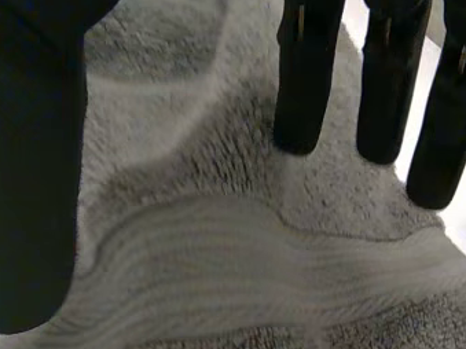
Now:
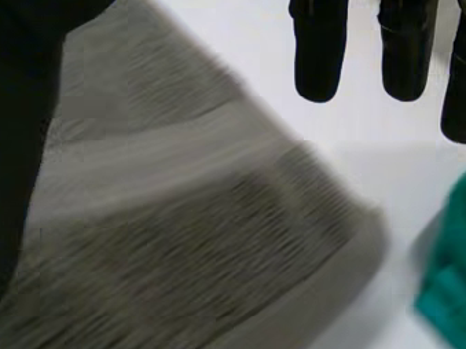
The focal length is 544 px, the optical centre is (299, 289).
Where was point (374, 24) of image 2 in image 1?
hidden
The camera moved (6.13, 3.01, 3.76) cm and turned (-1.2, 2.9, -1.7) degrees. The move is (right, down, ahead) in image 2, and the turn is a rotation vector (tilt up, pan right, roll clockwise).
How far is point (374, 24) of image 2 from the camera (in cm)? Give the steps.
Same point in image 1: hidden, so can't triangulate
Depth ≈ 51.1 cm
